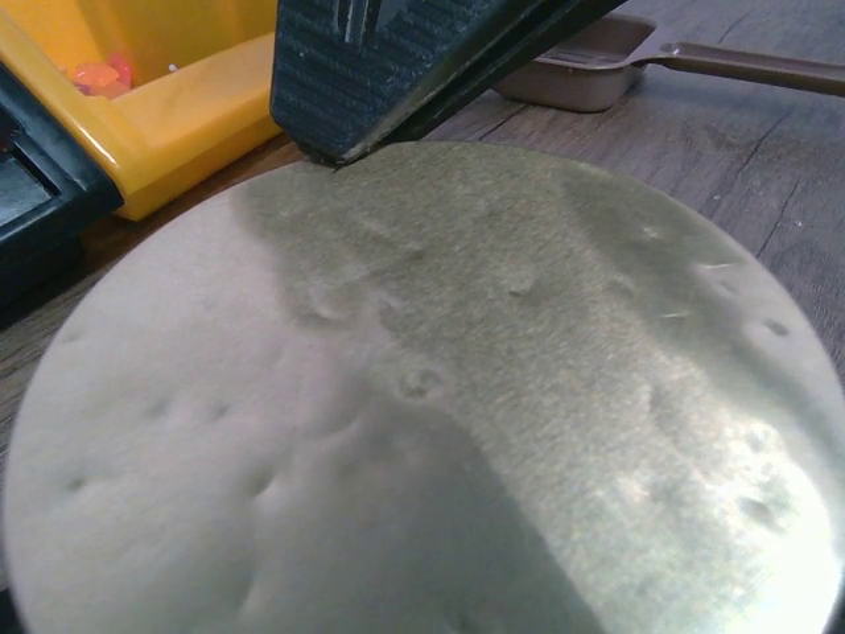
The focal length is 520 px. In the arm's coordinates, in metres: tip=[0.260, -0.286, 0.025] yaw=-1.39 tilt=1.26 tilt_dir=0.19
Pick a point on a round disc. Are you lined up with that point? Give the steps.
Round disc: at (427, 388)
Spot straight below the gripper: (431, 510)
Offset right in the picture ~ 0.001 m
Offset up in the picture ~ -0.013 m, after correcting for the viewing angle (in raw pixels, the point is above the landing spot)
Picture right, in the arm's axes = (cos(yaw), sin(yaw)) = (cos(-1.39), sin(-1.39)) = (0.180, -0.984)
Picture up, in the arm's axes = (-sin(yaw), cos(yaw)) = (0.984, 0.180)
Move = offset right * picture right + offset up * picture up = 0.001 * (0.180, -0.984) + (-0.013) * (0.984, 0.180) = (-0.013, -0.003) m
Target = tip + move = (0.260, -0.286) + (-0.013, -0.003) = (0.247, -0.289) m
Distance to move = sqrt((-0.013)**2 + (-0.003)**2) = 0.013 m
Lined up (within 0.02 m)? 0.013 < 0.02, so yes
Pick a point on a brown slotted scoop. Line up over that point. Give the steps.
Brown slotted scoop: at (585, 73)
Spot straight below the gripper: (431, 510)
Offset right in the picture ~ 0.071 m
Offset up in the picture ~ 0.200 m
Picture right, in the arm's axes = (cos(yaw), sin(yaw)) = (cos(-1.39), sin(-1.39)) = (0.180, -0.984)
Picture up, in the arm's axes = (-sin(yaw), cos(yaw)) = (0.984, 0.180)
Move = offset right * picture right + offset up * picture up = 0.071 * (0.180, -0.984) + 0.200 * (0.984, 0.180) = (0.210, -0.034) m
Target = tip + move = (0.260, -0.286) + (0.210, -0.034) = (0.470, -0.320) m
Distance to move = sqrt(0.210**2 + (-0.034)**2) = 0.213 m
Lined up already (within 0.02 m)? 0.213 >= 0.02, so no
